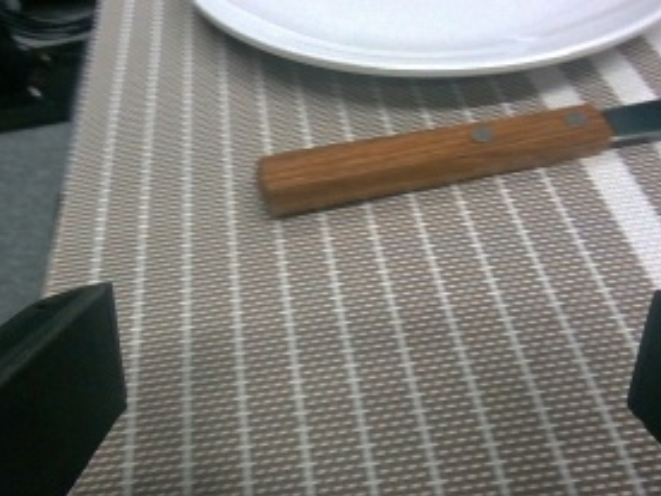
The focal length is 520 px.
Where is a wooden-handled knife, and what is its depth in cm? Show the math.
Position in the image: (444, 152)
Opposite edges: (543, 111), (552, 163)
Size in the image = √((552 - 543)² + (163 - 111)²) = 53 px
Physical size ≈ 1.5 cm
Distance from the camera = focal length × physical size / size in the image = 520 × 1.5 / 53 = 14.7 cm
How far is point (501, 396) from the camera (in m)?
0.113
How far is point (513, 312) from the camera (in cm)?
12.4
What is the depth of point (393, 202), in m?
0.146
